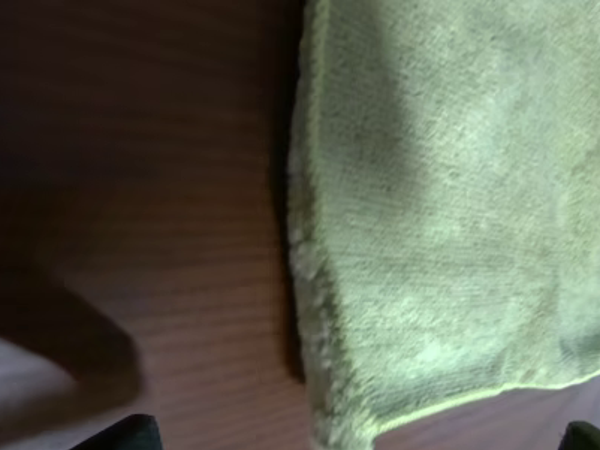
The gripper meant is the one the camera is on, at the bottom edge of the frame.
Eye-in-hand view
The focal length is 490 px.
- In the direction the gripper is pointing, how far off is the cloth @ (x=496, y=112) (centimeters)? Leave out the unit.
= 8.7
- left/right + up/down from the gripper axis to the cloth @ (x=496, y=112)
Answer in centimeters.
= right: 4.5 / up: 5.0
